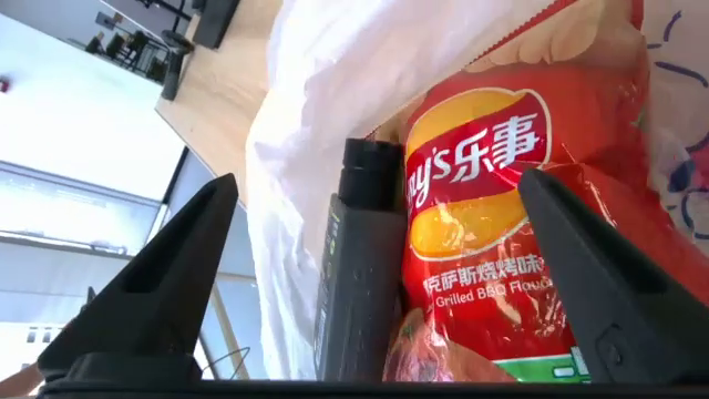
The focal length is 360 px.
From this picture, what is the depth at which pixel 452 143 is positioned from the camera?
0.446 feet

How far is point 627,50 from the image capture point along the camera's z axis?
12.6 centimetres

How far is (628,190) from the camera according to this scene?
0.365ft

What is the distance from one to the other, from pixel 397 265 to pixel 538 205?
72mm

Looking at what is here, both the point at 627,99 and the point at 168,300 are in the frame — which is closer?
the point at 168,300

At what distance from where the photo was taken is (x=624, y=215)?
0.345 ft

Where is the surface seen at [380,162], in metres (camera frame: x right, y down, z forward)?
(0.013, -0.017, 0.167)

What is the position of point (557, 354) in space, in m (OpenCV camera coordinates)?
(0.057, 0.043, 0.099)

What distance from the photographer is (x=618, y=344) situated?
0.07 meters

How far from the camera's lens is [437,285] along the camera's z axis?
0.13 metres

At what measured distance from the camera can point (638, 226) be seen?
10.4cm

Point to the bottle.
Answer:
[360, 276]

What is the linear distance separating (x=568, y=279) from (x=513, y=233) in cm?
2.8

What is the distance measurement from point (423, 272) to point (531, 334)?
4.0cm

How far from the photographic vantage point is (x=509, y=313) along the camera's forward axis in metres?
0.11

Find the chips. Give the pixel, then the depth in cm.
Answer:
(486, 211), 12.3 cm

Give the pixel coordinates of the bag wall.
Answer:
(321, 100)

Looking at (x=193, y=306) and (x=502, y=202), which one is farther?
(x=502, y=202)

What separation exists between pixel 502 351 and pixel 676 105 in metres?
0.11
